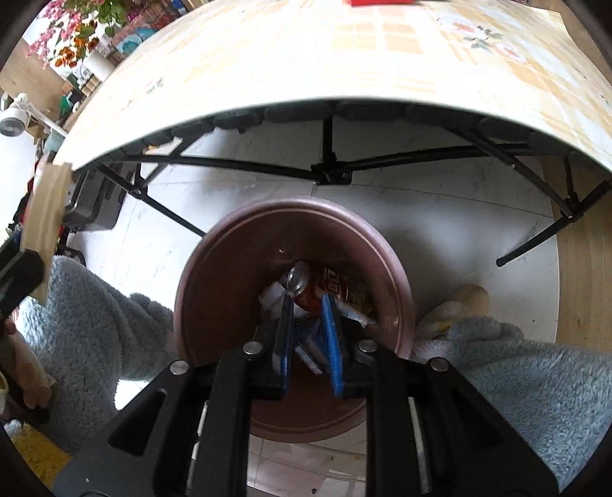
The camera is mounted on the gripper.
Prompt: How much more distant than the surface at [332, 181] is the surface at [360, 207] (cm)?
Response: 30.9 cm

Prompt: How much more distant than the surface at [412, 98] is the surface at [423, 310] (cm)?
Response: 41.6 cm

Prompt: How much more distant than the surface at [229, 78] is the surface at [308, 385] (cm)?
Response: 18.9 cm

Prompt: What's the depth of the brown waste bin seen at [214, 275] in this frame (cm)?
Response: 29.4 cm

